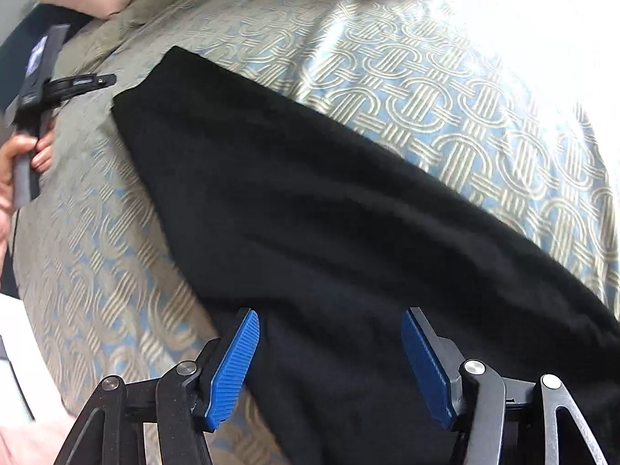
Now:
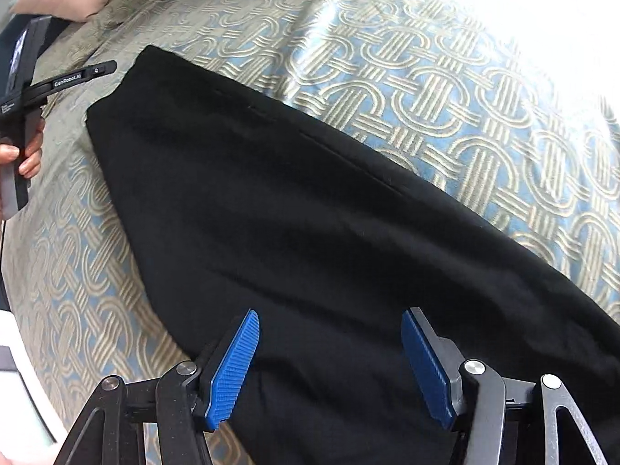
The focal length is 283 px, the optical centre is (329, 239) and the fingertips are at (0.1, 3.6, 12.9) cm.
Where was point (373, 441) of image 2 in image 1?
[366, 381]
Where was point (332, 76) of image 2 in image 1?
[337, 83]
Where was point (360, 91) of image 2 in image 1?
[360, 96]
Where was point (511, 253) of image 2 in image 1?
[489, 227]
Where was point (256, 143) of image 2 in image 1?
[273, 132]
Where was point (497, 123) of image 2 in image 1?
[475, 124]
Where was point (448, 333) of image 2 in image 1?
[435, 293]
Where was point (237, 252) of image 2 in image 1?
[254, 215]
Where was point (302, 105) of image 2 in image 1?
[312, 105]
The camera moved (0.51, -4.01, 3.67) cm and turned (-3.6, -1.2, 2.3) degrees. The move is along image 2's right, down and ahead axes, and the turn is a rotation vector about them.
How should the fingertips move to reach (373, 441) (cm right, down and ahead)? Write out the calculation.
Match in image 1: (366, 381)
Lens distortion: too large to triangulate
Depth ≈ 13.9 cm
Right of the camera ≈ 2.7 cm
Down from the camera ≈ 12.4 cm
Offset = (right, down, depth) - fingertips = (2.7, 12.4, 13.9) - (0.1, 3.6, 12.9) = (2.6, 8.8, 1.0) cm
Between the fingers? no
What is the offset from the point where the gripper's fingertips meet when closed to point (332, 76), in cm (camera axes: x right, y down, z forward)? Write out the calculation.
Match in image 1: (337, 83)
Lens distortion: too large to triangulate
Depth ≈ 23.3 cm
Right of the camera ≈ 0.3 cm
Down from the camera ≈ -15.2 cm
Offset = (right, down, depth) - fingertips = (0.3, -15.2, 23.3) - (0.1, 3.6, 12.9) = (0.2, -18.8, 10.4) cm
Between the fingers? no
